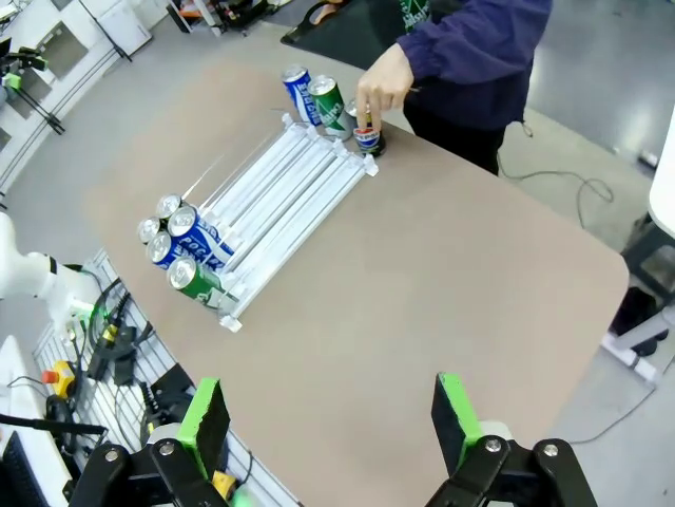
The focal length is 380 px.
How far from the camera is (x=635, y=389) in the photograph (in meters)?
1.112

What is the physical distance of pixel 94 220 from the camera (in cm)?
86.8

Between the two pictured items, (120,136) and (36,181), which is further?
(36,181)

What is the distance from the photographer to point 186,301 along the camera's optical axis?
679 millimetres

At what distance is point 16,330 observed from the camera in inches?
82.93

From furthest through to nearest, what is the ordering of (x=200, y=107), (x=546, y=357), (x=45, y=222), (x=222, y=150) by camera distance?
(x=45, y=222), (x=200, y=107), (x=222, y=150), (x=546, y=357)

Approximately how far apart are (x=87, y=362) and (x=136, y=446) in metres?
0.286

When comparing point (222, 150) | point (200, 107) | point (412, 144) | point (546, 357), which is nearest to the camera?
point (546, 357)

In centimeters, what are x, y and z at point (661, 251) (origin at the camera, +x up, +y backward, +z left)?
(5.1, -126.2, -143.4)

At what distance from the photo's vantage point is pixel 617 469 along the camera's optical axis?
1.016 m

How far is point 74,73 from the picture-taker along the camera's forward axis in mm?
2891

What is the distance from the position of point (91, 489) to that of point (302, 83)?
705mm

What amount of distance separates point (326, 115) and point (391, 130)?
131mm

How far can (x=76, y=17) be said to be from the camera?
2.527 m

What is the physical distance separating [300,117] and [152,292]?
477 millimetres

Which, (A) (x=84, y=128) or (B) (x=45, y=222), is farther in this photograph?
(A) (x=84, y=128)

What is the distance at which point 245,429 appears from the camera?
21.82 inches

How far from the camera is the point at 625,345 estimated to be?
1093mm

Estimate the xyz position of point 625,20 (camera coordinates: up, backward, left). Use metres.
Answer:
(1.754, -1.774, -2.084)

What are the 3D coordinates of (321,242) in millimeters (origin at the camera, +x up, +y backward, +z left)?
(36, -646, 28)

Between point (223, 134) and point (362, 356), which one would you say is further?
point (223, 134)

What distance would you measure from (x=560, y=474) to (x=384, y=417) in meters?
0.463

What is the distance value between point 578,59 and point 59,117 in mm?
4535
